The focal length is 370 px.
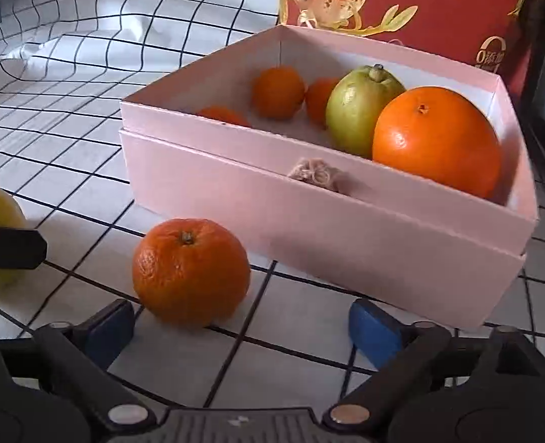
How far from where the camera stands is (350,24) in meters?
0.282

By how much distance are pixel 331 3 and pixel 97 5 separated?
1.005 ft

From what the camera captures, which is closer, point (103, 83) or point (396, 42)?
point (396, 42)

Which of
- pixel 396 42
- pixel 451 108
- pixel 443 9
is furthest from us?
pixel 396 42

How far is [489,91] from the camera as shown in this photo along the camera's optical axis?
247 mm

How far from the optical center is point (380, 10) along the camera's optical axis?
10.31 inches

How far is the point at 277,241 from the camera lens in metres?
0.174

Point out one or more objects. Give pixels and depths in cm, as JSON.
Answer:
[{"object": "loose mandarin", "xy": [191, 270], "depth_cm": 13.2}]

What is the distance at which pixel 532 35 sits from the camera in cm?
23.0

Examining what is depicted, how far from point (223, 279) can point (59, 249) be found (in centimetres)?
10.9

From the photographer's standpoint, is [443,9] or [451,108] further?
[443,9]

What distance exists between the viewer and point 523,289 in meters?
0.173

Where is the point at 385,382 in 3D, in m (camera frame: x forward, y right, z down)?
(0.068, 0.023, 0.032)

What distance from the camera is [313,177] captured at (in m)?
0.142

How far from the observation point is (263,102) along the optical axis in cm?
27.8

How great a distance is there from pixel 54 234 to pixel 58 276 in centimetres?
3.5

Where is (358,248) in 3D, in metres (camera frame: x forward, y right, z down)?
(0.153, 0.036, 0.011)

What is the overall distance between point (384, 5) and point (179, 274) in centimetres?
26.2
